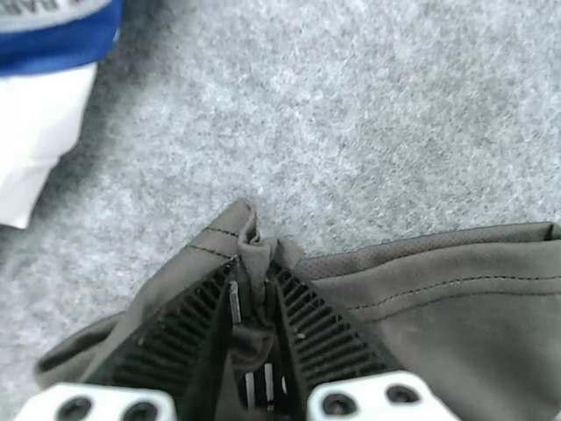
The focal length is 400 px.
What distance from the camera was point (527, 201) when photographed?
5.71 inches

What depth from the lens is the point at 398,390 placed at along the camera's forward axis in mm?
74

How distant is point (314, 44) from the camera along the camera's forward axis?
0.122 m

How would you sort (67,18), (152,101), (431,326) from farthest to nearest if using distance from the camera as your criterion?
(431,326) → (152,101) → (67,18)

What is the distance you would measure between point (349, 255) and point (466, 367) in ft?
0.197

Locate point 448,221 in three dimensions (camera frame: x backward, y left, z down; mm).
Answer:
(-141, -63, 5)

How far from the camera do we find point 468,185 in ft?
0.459

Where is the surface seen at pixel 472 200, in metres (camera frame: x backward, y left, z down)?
(-0.141, -0.071, -0.002)

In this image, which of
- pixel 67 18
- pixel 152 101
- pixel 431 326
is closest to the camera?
pixel 67 18

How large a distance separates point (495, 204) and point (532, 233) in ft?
0.052

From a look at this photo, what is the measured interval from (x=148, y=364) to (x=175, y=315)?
0.015m

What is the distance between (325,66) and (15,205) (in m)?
0.097

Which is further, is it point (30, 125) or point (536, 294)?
point (536, 294)

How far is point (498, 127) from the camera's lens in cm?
13.8

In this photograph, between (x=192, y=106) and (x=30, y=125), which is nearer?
(x=30, y=125)

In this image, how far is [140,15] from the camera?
112 millimetres

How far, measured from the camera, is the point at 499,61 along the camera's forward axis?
133 mm

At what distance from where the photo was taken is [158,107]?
0.117m

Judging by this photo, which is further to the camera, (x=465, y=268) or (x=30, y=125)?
(x=465, y=268)

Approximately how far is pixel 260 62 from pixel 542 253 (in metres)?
0.113

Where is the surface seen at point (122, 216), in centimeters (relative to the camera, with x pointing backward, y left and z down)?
(-12.1, 4.5, 0.3)

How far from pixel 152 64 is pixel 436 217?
0.105m

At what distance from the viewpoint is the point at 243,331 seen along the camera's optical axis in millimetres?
126
